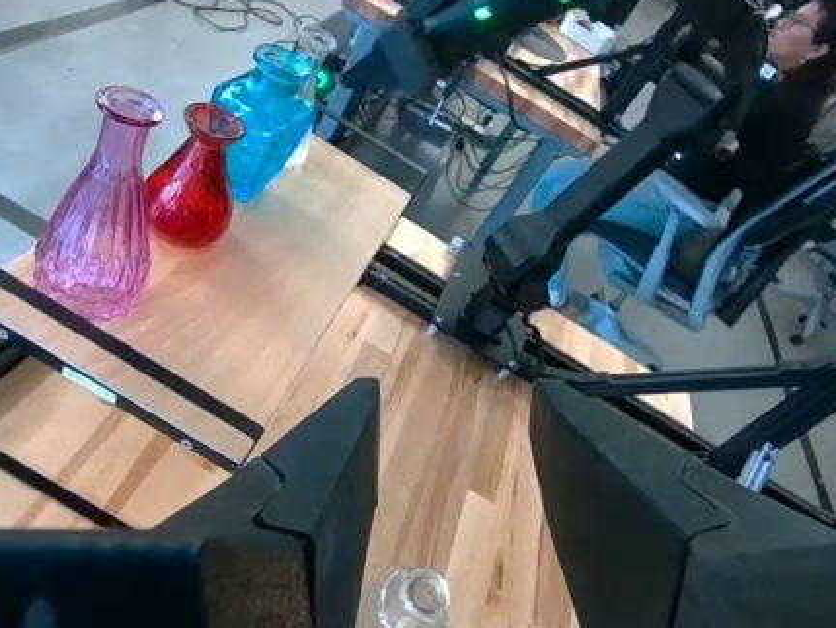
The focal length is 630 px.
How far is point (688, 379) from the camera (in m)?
0.759
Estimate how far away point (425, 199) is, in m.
2.664
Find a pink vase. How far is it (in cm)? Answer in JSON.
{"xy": [94, 256], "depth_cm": 38.8}
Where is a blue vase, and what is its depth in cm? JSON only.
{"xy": [262, 96], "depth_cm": 50.5}
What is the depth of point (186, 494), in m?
0.511
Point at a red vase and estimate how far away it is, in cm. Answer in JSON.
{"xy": [190, 186], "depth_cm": 46.8}
